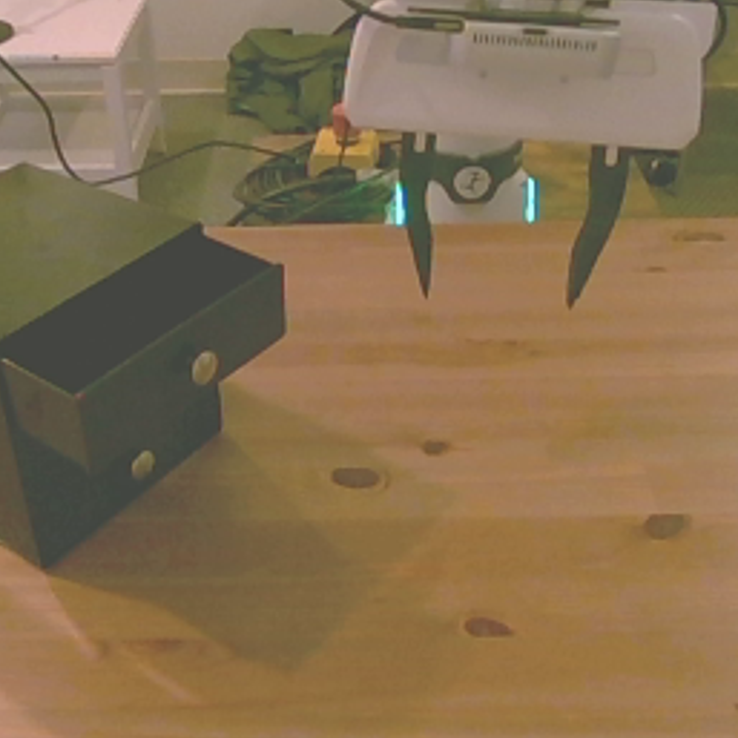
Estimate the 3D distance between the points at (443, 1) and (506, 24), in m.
0.036
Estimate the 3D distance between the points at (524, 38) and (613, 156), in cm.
8.2
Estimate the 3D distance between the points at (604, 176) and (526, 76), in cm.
7.2
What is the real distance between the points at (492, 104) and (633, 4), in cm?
9.1
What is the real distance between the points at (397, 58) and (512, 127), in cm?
7.4
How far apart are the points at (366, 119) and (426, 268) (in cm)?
9.4
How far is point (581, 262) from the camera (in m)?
0.644
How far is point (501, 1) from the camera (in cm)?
59.7
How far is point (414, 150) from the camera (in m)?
0.639
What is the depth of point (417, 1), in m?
0.600
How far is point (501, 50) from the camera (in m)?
0.612
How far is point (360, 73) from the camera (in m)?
0.621
